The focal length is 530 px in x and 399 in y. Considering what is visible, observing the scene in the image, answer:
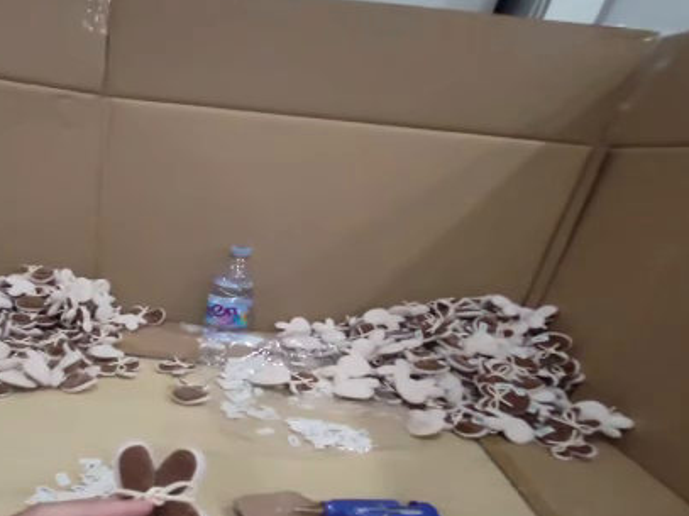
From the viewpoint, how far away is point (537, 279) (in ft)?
3.188

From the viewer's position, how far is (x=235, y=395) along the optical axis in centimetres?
63.1

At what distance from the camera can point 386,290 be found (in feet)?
3.250

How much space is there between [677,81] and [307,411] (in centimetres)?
68.6

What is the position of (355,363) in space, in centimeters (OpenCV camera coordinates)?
(1.6, 19.5, 74.7)

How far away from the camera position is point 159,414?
0.549m

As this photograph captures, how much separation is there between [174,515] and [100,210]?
2.368 ft

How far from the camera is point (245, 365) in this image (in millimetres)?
712

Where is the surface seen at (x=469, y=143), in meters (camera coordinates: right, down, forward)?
(0.170, -0.216, 0.927)

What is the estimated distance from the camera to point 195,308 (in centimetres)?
89.3

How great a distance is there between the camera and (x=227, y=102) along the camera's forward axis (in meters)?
0.832

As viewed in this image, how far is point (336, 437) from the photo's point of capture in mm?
579

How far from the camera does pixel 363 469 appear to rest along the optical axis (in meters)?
0.523

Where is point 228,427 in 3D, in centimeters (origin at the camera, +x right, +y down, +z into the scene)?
(-12.3, 24.9, 55.3)
